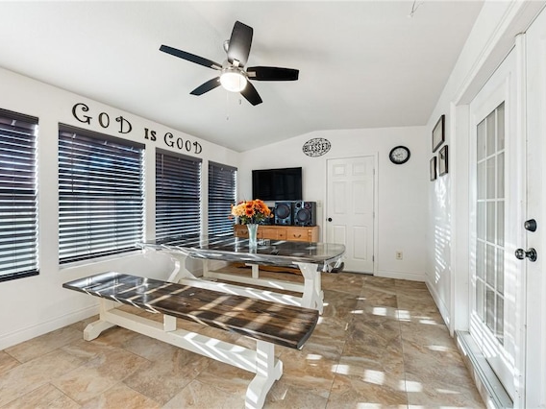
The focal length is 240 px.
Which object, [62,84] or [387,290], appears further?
[387,290]

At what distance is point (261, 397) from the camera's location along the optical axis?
1.41 metres

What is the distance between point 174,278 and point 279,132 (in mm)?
2886

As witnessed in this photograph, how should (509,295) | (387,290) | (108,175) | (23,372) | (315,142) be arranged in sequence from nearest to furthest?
1. (509,295)
2. (23,372)
3. (108,175)
4. (387,290)
5. (315,142)

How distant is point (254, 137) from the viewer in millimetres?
4423

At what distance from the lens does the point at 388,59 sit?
2147mm

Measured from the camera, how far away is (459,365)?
5.77 feet

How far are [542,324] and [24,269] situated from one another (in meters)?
3.58

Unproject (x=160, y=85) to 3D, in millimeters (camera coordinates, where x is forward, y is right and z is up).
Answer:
(2559, -1174, 1241)

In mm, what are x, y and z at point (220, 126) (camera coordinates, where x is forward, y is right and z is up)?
(3744, -797, 1206)

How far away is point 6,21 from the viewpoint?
1.64 metres

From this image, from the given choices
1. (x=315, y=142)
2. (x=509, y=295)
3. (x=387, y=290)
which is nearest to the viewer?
(x=509, y=295)

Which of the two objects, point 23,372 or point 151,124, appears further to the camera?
point 151,124

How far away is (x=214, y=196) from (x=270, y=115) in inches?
71.1

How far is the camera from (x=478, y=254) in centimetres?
185

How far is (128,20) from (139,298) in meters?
2.03

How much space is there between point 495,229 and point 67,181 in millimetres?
3678

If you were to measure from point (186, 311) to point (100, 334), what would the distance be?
1.24 metres

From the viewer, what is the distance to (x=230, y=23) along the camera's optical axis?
1.88 m

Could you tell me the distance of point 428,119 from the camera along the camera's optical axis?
3.50 meters

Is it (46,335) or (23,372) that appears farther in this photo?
(46,335)

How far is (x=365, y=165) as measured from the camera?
4186 millimetres

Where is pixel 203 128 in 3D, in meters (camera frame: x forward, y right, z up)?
(3.73, -1.06, 1.17)
